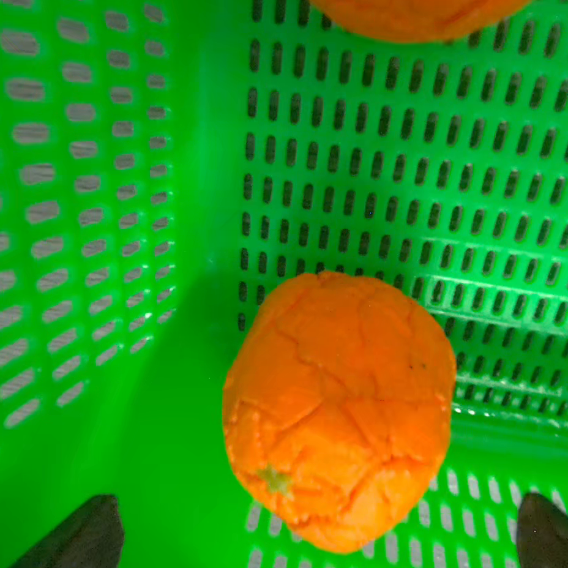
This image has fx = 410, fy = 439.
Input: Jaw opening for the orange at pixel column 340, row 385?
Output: Around 53 mm.
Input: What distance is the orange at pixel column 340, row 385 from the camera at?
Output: Around 88 mm.
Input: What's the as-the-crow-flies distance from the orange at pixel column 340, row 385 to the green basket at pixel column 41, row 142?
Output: Around 75 mm.
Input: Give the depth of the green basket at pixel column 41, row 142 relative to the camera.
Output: Around 80 mm.
